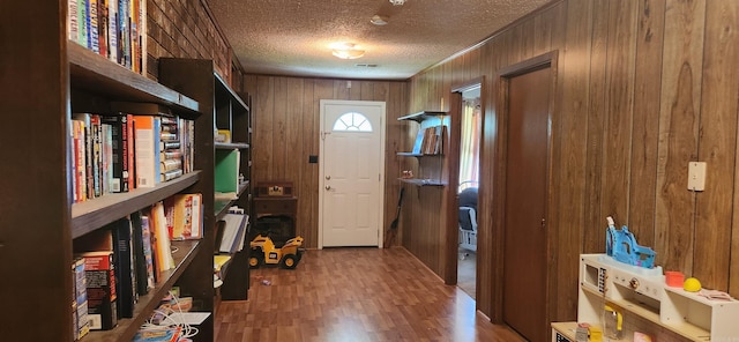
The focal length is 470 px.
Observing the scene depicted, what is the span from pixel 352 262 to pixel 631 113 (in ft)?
13.1

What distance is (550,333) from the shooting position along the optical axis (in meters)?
2.93

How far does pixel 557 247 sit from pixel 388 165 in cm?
383

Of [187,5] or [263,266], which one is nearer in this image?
[187,5]

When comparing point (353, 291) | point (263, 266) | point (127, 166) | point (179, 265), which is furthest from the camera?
point (263, 266)

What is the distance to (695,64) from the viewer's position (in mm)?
1897

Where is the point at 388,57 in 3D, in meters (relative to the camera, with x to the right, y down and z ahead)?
(0.20, -1.17, 4.84)

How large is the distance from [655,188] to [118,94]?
84.8 inches

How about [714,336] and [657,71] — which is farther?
[657,71]

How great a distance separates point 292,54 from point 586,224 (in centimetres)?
332

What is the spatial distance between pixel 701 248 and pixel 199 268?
2.09 meters

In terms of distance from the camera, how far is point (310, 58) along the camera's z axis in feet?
16.3

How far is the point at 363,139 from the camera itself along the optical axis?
648cm

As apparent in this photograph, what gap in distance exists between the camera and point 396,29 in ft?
12.0

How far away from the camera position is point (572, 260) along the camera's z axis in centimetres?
274

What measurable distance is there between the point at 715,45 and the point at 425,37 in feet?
7.77

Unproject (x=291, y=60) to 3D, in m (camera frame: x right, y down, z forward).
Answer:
(-0.85, -1.21, 5.14)

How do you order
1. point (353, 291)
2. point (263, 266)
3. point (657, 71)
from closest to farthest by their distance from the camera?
point (657, 71) < point (353, 291) < point (263, 266)

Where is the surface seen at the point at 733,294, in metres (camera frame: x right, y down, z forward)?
(1.34, 0.45, 1.73)

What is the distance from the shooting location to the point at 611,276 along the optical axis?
214cm

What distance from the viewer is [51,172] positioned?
0.73 metres

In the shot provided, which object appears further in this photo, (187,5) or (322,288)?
(322,288)

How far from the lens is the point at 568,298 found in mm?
2746
